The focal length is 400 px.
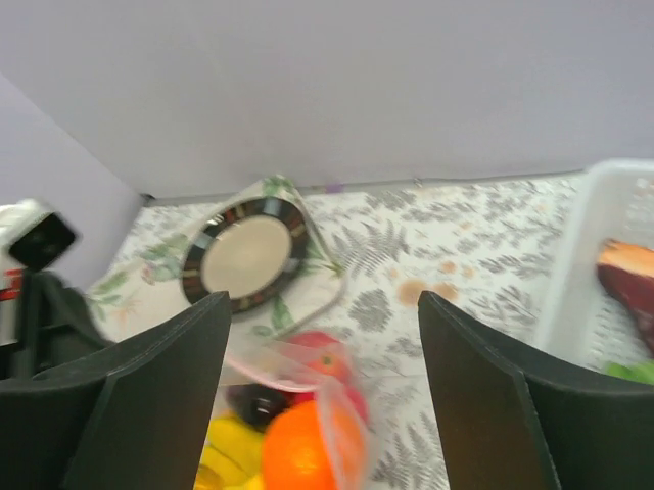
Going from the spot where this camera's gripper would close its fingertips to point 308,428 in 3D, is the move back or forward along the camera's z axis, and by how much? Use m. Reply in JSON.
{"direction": "forward", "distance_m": 0.120}

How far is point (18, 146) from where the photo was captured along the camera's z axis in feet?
2.23

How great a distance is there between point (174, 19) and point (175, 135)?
0.731 feet

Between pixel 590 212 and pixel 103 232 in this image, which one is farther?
pixel 103 232

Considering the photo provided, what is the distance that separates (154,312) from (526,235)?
579 mm

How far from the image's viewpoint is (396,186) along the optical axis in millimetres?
648

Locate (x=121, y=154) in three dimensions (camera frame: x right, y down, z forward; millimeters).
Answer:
(-408, -188, 788)

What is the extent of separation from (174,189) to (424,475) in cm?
70.7

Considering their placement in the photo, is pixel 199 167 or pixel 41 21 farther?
pixel 199 167

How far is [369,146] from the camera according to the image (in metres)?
0.62

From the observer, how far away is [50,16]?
553 mm

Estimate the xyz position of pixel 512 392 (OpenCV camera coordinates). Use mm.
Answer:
(34, 27, 74)

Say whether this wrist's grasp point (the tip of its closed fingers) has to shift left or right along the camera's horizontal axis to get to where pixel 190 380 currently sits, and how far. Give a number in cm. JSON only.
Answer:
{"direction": "left", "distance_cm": 3.5}

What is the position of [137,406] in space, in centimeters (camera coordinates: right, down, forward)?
(-3.7, 3.1, 7.8)

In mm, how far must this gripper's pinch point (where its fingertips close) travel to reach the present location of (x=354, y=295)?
412

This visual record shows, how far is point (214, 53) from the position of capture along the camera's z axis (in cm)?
54.3

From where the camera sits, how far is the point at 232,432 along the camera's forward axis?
375 mm

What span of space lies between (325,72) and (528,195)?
32.1 cm

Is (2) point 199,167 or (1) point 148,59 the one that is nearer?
(1) point 148,59

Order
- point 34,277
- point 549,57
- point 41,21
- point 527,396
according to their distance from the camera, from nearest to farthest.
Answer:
1. point 527,396
2. point 34,277
3. point 549,57
4. point 41,21

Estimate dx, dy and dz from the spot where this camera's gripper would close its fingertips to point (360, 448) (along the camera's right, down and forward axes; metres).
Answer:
(0.024, 0.115, 0.120)

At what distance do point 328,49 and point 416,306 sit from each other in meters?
0.34

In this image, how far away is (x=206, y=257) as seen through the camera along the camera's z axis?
67.1 cm

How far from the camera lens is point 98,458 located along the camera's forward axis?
6.6cm

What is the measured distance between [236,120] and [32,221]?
0.42 metres

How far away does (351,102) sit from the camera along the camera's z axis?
1.834 feet

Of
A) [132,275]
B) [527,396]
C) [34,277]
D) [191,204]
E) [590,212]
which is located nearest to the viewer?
[527,396]
